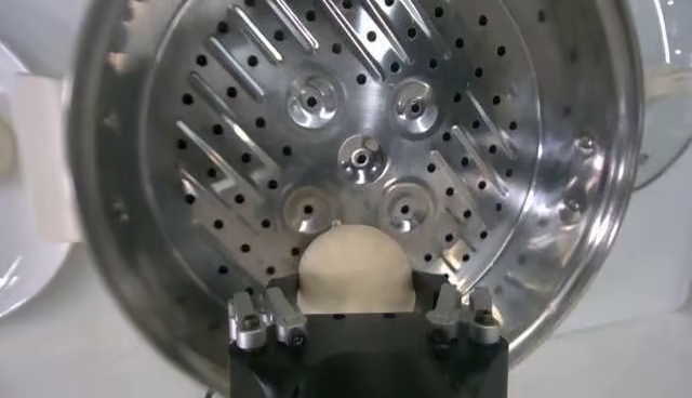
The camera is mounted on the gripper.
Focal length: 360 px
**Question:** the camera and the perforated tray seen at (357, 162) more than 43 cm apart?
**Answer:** no

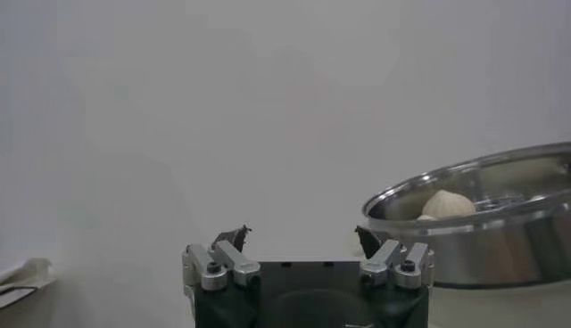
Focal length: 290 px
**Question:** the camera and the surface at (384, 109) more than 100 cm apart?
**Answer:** no

